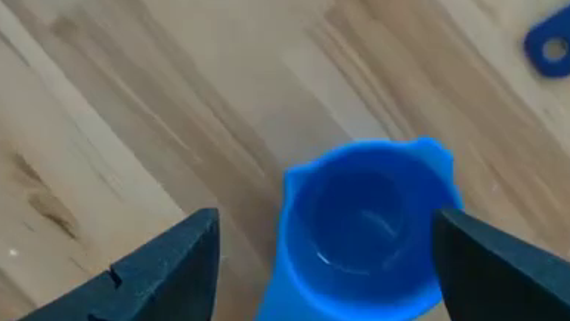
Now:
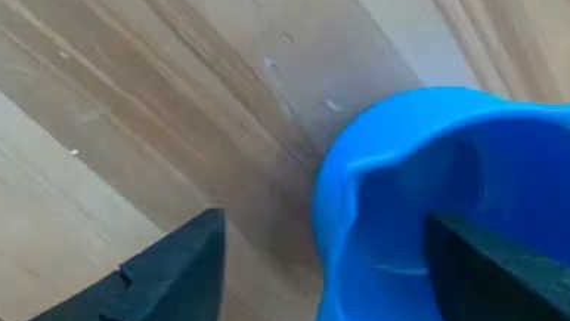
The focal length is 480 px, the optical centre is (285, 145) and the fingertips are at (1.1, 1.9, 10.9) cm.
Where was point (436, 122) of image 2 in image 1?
[334, 147]
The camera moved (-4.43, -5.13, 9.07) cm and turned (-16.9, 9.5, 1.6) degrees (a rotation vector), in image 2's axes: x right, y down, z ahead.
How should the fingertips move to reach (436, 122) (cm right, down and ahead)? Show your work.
Match in image 1: (334, 147)
Lens distortion: small
With the camera's turn undone = (334, 147) rotated by (16.9, -9.5, -1.6) degrees = (252, 1)
Shift in x = 252 - 436 = -184 px
Pixels from centre = 252 - 285 = -33 px
Depth = (focal length · move right - pixels from centre · move ahead) / shift = (480 · (-4.43) - (-33) · 9.07) / (-184) = (-2126.4 - (-299.31)) / (-184) = -1827.09 / (-184) = 9.9 cm
Right of the camera = (x - centre x) · depth / focal length = (436 - 285) · 9.9 / 480 = 3.1 cm
Down from the camera = (y - centre y) · depth / focal length = (122 - 145) · 9.9 / 480 = -0.5 cm
From the fingertips = (right, down, depth) - fingertips = (3.1, -0.5, 9.9) - (1.1, 1.9, 10.9) = (2.0, -2.4, -1.0) cm
Would the fingertips close on that exact spot? no
